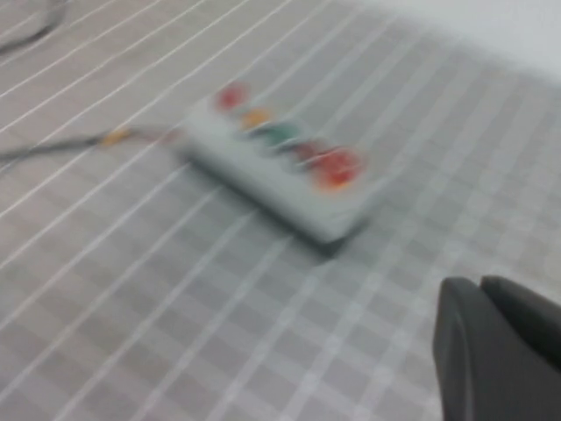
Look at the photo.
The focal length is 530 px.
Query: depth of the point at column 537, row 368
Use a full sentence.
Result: The distance from the camera to the point at column 537, row 368 comes out to 60 millimetres.
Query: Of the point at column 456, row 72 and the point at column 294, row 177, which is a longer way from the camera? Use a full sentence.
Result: Comparing how far the point at column 456, row 72 and the point at column 294, row 177 are from the camera, the farther is the point at column 456, row 72.
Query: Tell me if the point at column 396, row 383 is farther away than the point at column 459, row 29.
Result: No.
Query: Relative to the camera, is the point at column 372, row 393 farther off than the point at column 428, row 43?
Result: No.
